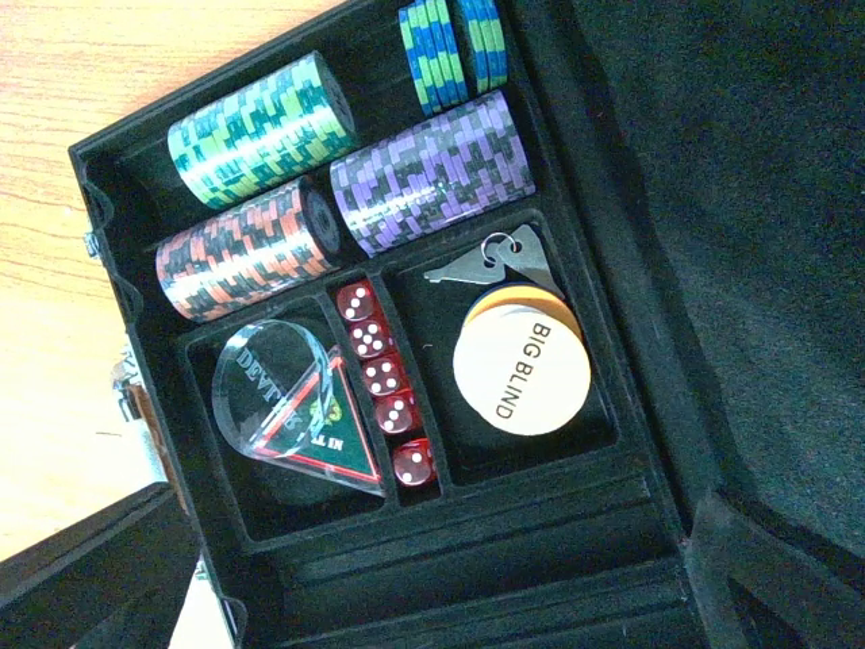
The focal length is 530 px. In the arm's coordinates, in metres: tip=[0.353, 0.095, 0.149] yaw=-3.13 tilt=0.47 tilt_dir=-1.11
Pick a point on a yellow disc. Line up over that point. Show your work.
Yellow disc: at (521, 294)
Where the gripper would land: (504, 404)
Error right in the image ~ 0.005 m
Error up in the image ~ 0.042 m
Image right, in the arm's axes = (cos(yaw), sin(yaw)) = (cos(-3.13), sin(-3.13)) = (-1.000, -0.012)
Image up, in the arm's axes = (-sin(yaw), cos(yaw)) = (0.012, -1.000)
Move = error right * image right + error up * image up = 0.005 * (-1.000, -0.012) + 0.042 * (0.012, -1.000) = (-0.004, -0.042) m
Goal = tip + move = (0.353, 0.095) + (-0.004, -0.042) = (0.349, 0.053) m
Distance to move = sqrt((-0.004)**2 + (-0.042)**2) = 0.042 m
Lined up already (within 0.02 m)? 0.042 >= 0.02, so no
